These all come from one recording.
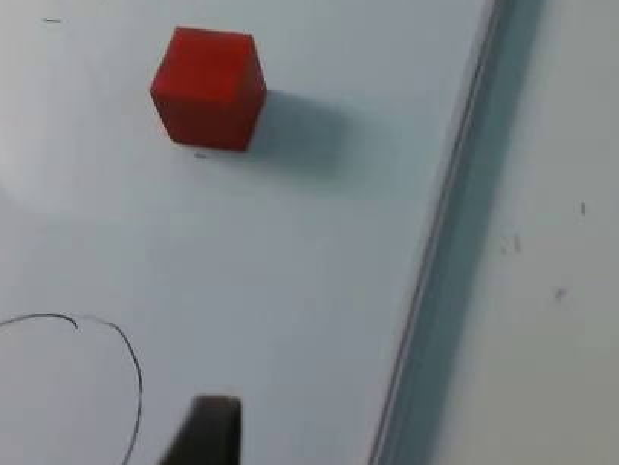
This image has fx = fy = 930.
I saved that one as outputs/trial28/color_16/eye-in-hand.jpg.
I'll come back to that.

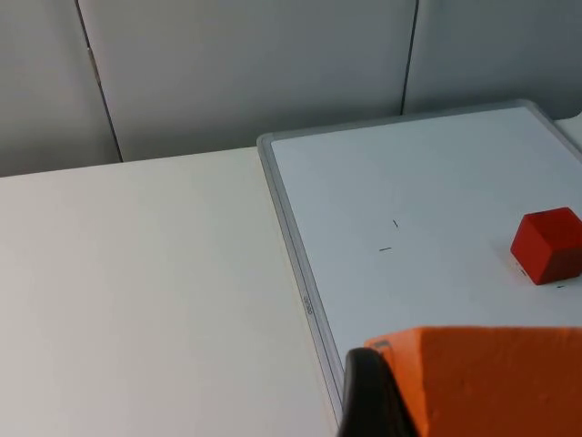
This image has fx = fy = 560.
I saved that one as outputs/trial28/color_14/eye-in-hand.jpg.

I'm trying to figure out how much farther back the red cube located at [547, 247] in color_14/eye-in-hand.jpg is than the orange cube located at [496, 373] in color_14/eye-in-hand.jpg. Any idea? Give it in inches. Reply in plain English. Looks like 16.4 inches.
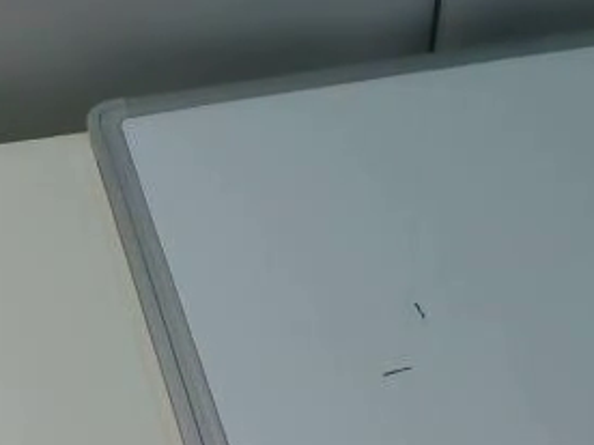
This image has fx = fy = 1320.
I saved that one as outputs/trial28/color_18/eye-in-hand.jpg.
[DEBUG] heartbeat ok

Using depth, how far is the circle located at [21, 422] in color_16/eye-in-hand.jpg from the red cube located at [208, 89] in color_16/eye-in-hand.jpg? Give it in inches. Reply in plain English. That's roughly 8.0 inches.
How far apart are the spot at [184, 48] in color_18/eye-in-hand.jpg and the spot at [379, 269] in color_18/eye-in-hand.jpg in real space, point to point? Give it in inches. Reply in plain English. I get 8.3 inches.
